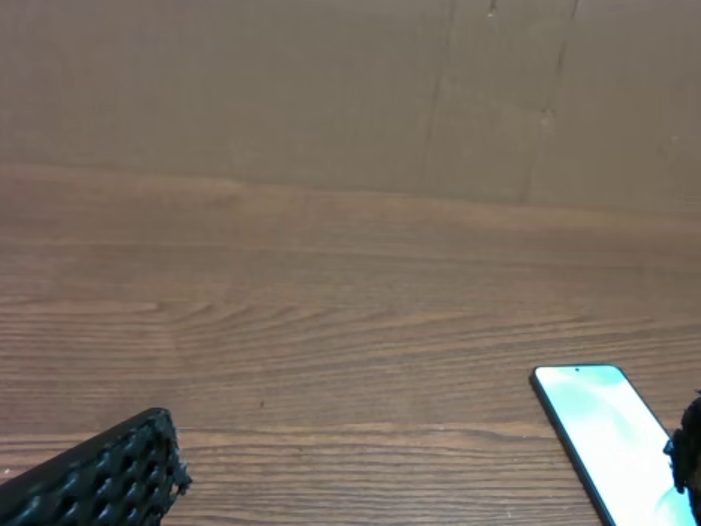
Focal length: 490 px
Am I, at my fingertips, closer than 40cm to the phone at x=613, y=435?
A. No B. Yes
B.
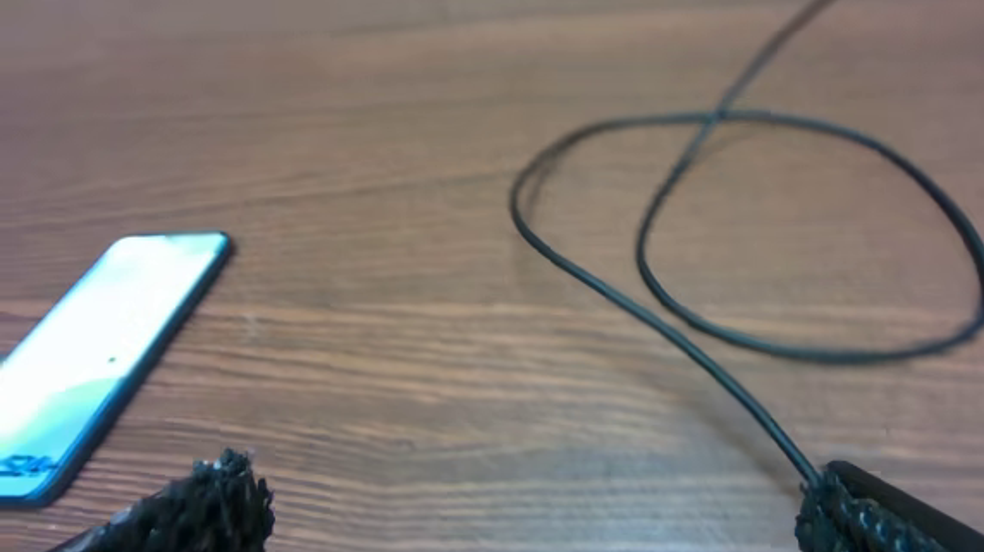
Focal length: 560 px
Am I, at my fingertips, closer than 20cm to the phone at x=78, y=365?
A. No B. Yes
A.
